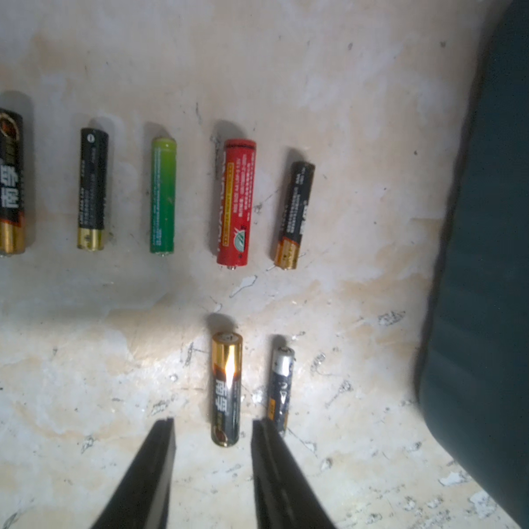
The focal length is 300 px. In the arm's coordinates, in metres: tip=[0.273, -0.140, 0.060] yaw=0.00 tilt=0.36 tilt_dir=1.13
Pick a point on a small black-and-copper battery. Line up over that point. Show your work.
Small black-and-copper battery: at (227, 344)
Going straight down, the gripper lands at: (205, 362)
Offset right in the image ≈ 0.009 m
Offset up in the image ≈ 0.013 m
Image right, in the arm's axes = (cos(yaw), sin(yaw)) = (cos(0.00), sin(0.00)) = (1.000, 0.000)
Image up, in the arm's axes = (-sin(yaw), cos(yaw)) = (0.000, 1.000)
Move = offset right · image right + offset up · image up = 0.009 · (1.000, 0.000) + 0.013 · (0.000, 1.000) = (0.009, 0.013) m
Target = tip + move = (0.273, -0.140) + (0.009, 0.013) = (0.282, -0.127) m
Distance to move = √(0.009² + 0.013²) = 0.016 m
Already lined up (within 0.02 m)? 0.016 < 0.02, so yes
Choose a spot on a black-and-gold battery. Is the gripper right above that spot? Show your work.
Black-and-gold battery: at (94, 138)
Going straight down, the gripper lands at: (205, 362)
Offset right in the image ≈ -0.041 m
Offset up in the image ≈ 0.092 m
Image right, in the arm's axes = (cos(yaw), sin(yaw)) = (cos(0.00), sin(0.00)) = (1.000, 0.000)
Image up, in the arm's axes = (-sin(yaw), cos(yaw)) = (0.000, 1.000)
Move = offset right · image right + offset up · image up = -0.041 · (1.000, 0.000) + 0.092 · (0.000, 1.000) = (-0.041, 0.092) m
Target = tip + move = (0.273, -0.140) + (-0.041, 0.092) = (0.232, -0.048) m
Distance to move = √((-0.041)² + 0.092²) = 0.101 m
Lined up (within 0.02 m)? 0.101 ≥ 0.02, so no
